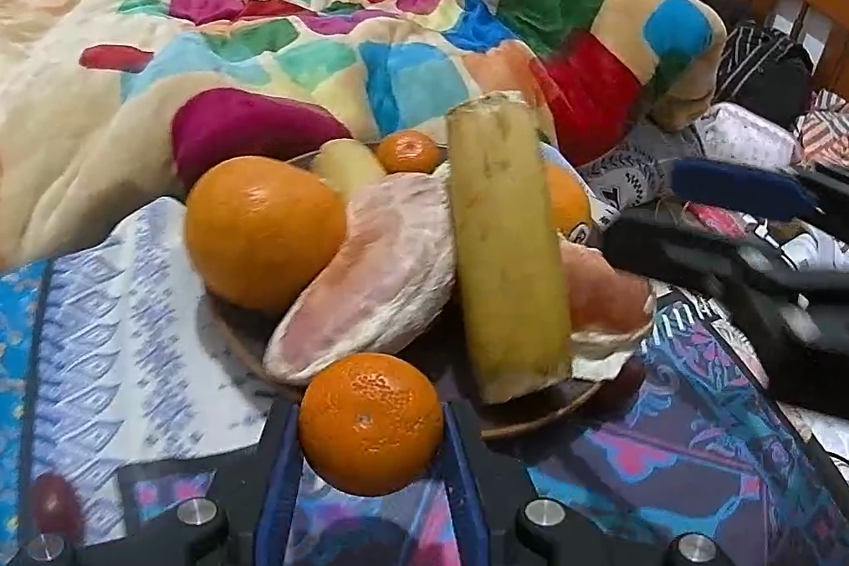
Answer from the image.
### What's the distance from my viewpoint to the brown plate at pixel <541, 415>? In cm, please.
It's 16.8 cm away.

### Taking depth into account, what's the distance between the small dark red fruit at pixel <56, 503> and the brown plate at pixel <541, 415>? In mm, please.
Somewhere around 170 mm.

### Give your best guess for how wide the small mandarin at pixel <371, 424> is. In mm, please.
I'd estimate 32 mm.

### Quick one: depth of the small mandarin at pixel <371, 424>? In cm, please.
It's 10.6 cm away.

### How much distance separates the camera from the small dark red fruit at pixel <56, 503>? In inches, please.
I'd say 5.4 in.

